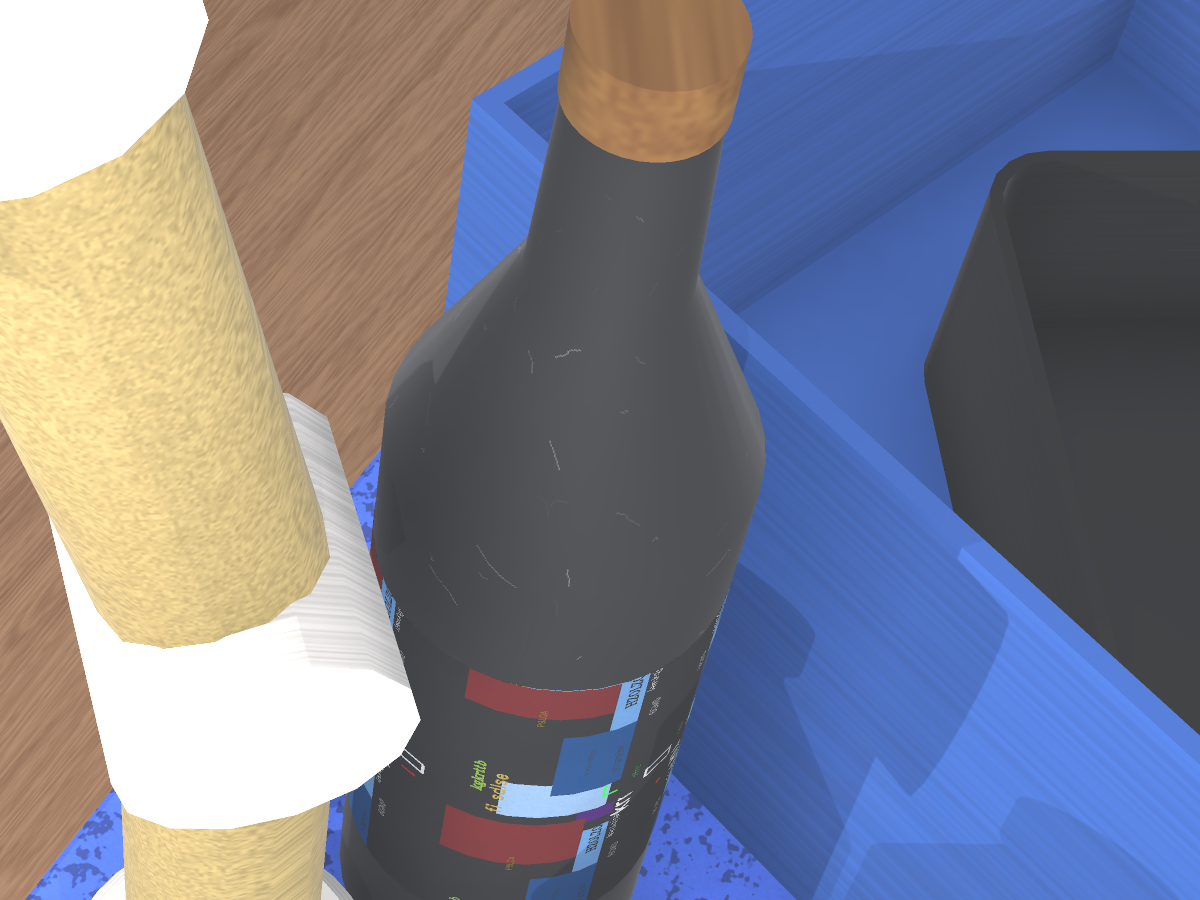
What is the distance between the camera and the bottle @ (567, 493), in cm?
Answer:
48.3 cm
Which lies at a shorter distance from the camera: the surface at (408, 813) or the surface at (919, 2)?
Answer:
the surface at (408, 813)
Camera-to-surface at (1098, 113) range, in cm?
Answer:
84.3 cm
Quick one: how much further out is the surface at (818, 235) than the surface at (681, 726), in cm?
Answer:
20.2 cm
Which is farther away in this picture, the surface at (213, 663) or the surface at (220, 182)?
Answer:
the surface at (220, 182)
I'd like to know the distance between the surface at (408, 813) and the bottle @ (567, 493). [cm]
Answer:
13.2 cm
